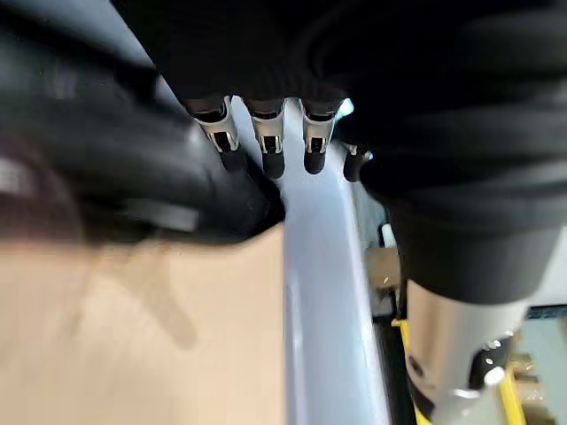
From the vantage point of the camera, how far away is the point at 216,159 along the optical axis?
0.225m

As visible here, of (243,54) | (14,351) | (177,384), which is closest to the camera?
(243,54)

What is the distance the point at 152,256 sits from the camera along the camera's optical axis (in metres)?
0.188

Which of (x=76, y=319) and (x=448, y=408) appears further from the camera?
(x=76, y=319)

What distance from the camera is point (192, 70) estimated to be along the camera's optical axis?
0.079 meters

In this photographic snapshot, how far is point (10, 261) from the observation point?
5.43 inches

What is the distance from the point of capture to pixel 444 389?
77 millimetres

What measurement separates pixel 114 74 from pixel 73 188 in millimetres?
79

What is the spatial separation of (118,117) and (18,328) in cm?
12.9

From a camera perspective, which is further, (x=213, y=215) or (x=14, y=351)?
(x=213, y=215)

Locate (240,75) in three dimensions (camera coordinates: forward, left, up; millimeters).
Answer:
(77, 14, 42)

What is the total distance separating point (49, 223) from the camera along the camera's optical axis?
0.151 m

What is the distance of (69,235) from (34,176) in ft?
0.116

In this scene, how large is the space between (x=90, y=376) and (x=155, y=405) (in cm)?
4.4

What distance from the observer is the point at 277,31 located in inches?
2.36

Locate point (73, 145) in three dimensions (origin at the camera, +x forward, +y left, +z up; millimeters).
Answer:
(161, 125, 48)

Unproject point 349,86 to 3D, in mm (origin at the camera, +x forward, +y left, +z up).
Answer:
(60, -13, 31)

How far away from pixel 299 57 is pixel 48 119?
164 millimetres

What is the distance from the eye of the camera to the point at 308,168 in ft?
0.587

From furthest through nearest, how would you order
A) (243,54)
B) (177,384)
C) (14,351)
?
(177,384), (14,351), (243,54)

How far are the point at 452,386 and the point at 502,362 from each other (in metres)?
0.014

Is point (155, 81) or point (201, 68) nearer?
point (201, 68)

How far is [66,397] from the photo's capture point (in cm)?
14.3
